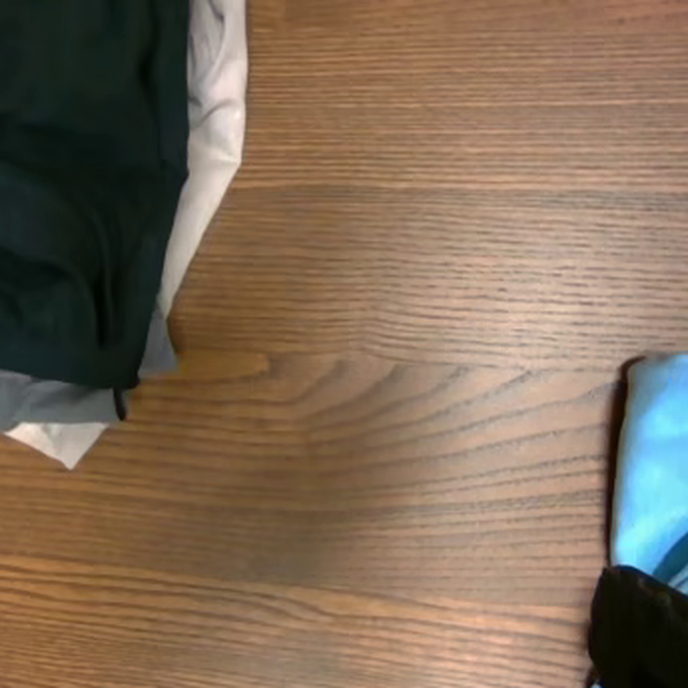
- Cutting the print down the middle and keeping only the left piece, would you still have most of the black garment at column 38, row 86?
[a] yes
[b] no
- a
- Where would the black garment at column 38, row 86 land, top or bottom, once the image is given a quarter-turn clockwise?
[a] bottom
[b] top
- b
